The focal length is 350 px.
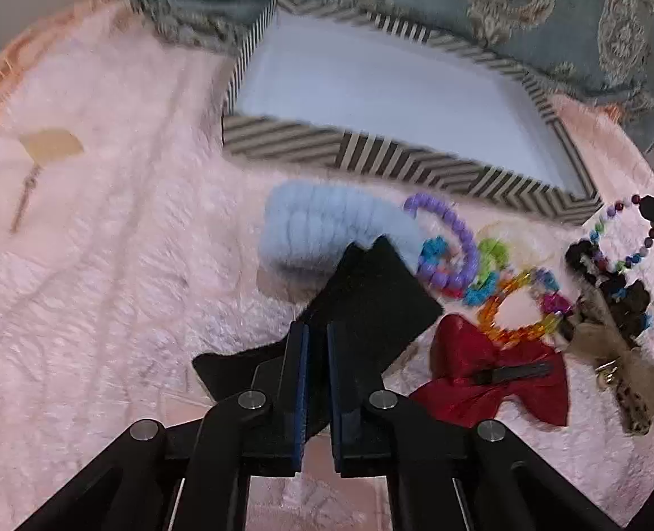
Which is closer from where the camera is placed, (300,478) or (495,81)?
(300,478)

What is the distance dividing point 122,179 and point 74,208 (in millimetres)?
38

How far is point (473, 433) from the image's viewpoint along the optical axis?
2.64 inches

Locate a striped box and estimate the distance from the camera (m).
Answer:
(375, 157), 0.216 m

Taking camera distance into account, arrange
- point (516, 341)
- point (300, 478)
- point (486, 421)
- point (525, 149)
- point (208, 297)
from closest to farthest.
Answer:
point (486, 421), point (300, 478), point (208, 297), point (516, 341), point (525, 149)

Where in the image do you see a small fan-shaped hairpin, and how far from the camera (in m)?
[47,151], 0.193 m

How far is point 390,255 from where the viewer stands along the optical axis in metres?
0.154

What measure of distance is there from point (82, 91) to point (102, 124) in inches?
2.40

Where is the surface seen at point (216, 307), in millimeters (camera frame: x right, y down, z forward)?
(-53, 21, 160)

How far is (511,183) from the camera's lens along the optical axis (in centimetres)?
22.4

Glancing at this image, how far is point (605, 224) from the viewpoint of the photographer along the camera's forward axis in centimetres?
28.4

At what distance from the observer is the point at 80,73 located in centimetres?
23.2

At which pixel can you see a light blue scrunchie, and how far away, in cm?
(319, 225), 15.7 cm

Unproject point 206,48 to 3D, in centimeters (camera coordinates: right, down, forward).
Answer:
(-12.2, -21.9, 28.8)

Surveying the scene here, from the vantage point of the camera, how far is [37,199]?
174 millimetres

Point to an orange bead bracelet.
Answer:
(517, 310)

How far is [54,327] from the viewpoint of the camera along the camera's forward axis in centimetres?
13.4

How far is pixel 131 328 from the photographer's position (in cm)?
14.2

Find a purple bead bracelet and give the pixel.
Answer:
(455, 236)

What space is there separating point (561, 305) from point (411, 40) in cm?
32.1

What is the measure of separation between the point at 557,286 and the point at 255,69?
0.987ft

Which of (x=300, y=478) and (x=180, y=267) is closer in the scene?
(x=300, y=478)

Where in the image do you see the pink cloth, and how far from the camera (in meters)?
(64, 287), 0.149 meters
